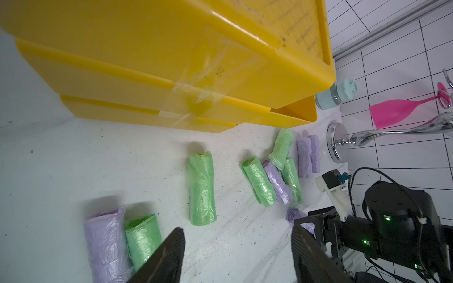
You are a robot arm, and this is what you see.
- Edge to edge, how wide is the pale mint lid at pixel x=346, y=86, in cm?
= 6.6
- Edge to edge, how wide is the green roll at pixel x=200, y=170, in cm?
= 3.7
